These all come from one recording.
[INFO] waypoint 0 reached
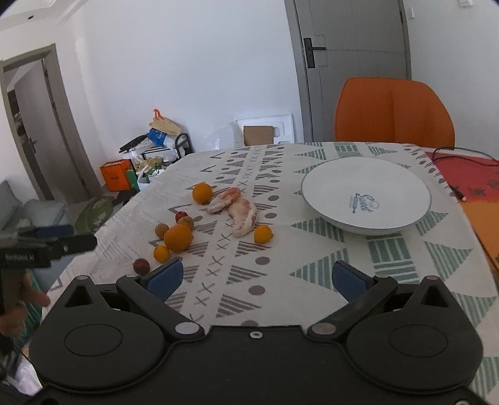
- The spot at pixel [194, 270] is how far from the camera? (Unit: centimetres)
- approximately 30.0 cm
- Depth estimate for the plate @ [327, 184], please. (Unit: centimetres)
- approximately 38.9 cm
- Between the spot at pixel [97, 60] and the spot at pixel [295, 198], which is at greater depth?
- the spot at pixel [97, 60]
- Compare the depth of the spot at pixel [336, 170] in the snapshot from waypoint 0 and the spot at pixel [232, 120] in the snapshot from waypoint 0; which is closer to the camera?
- the spot at pixel [336, 170] in the snapshot from waypoint 0
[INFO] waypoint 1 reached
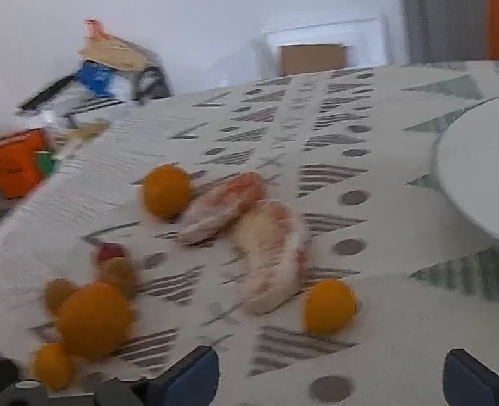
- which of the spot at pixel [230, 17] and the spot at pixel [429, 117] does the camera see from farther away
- the spot at pixel [230, 17]
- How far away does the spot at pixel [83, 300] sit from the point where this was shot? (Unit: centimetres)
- approximately 23.6 cm
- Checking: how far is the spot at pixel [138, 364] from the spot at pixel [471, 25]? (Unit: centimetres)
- approximately 163.9 cm
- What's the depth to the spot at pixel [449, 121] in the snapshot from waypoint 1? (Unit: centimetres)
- approximately 35.2 cm
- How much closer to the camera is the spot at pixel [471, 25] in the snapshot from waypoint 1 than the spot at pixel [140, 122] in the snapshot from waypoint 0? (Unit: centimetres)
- 55.1 cm
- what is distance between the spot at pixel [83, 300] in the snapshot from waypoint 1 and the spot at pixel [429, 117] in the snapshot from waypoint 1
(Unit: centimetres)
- approximately 29.4 cm
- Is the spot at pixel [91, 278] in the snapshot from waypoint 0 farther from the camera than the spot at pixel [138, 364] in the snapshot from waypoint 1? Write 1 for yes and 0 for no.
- 1
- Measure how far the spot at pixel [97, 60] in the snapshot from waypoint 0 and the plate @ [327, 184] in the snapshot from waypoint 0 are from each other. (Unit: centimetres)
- approximately 264.7 cm
